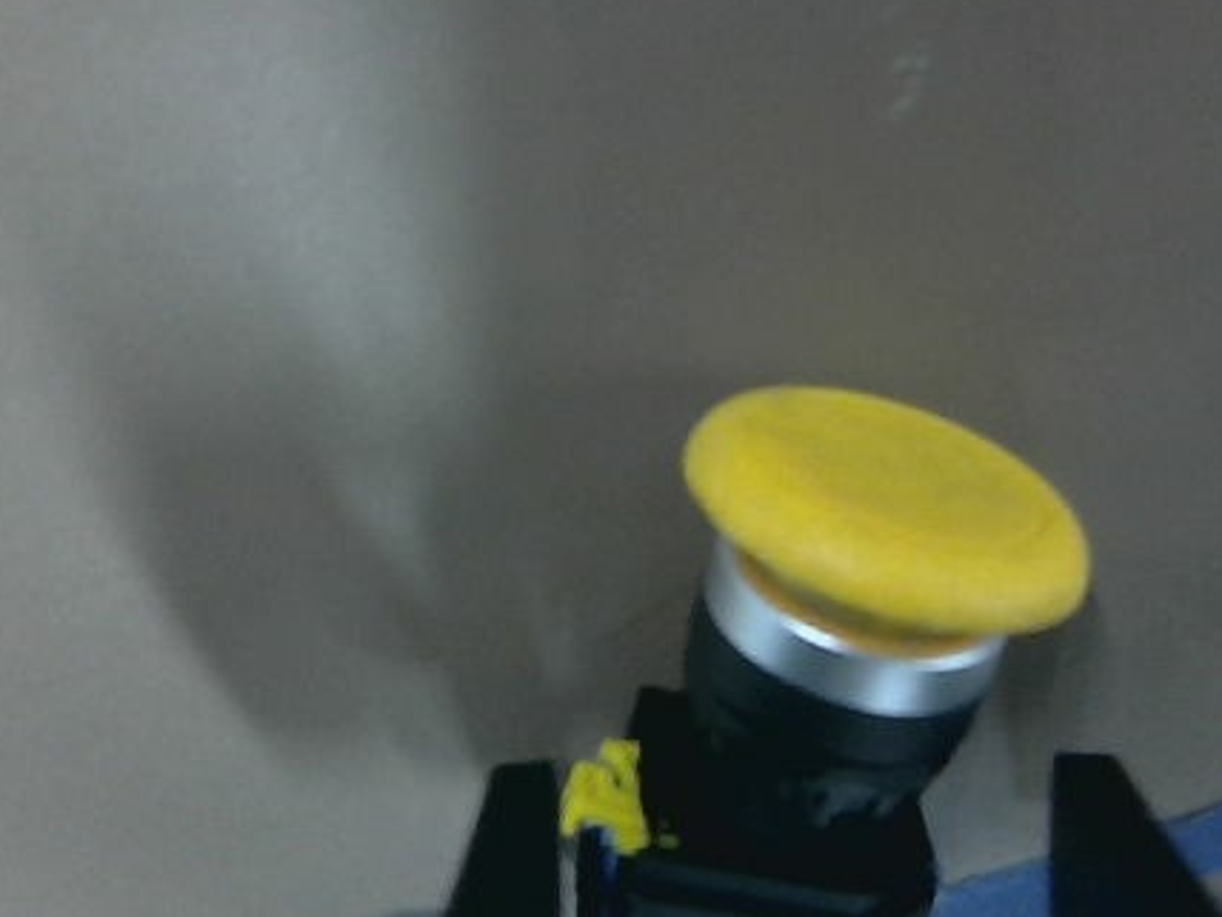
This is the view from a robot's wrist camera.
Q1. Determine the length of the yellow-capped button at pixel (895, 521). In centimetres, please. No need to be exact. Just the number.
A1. 4

